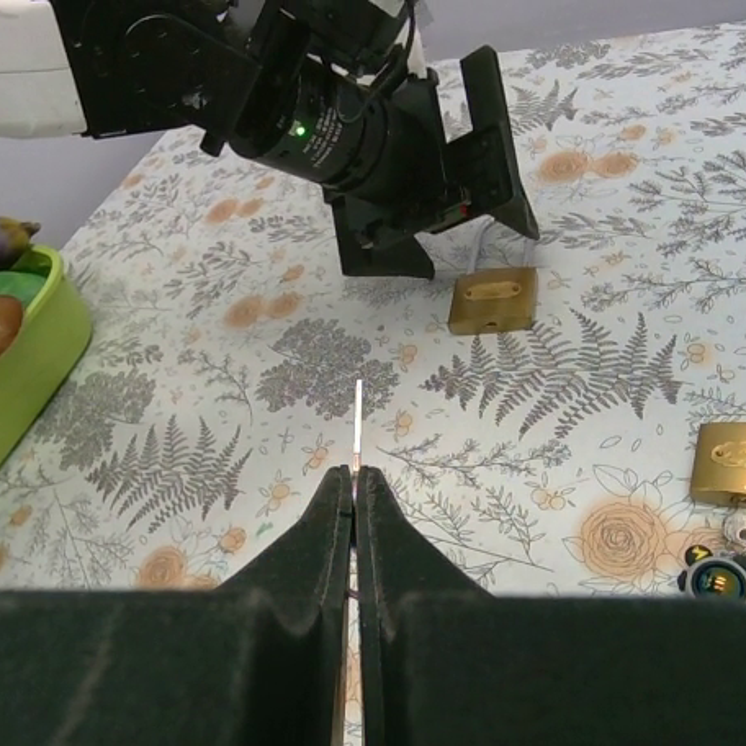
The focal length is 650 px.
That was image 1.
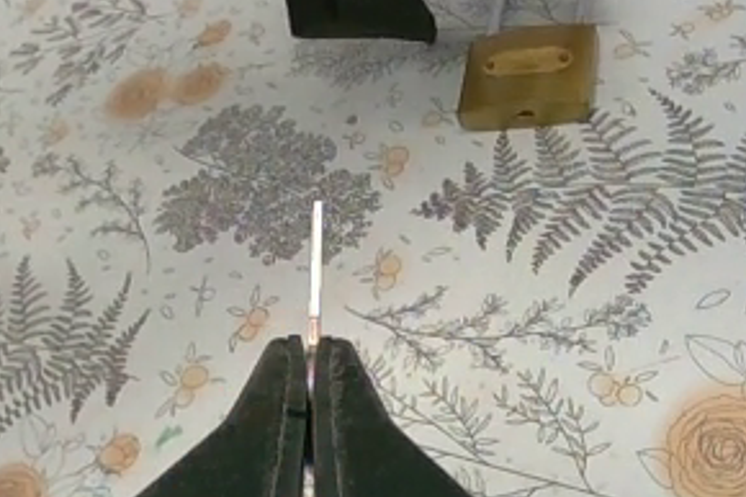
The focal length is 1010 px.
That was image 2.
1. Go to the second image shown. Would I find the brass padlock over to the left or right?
right
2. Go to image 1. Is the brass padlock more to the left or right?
right
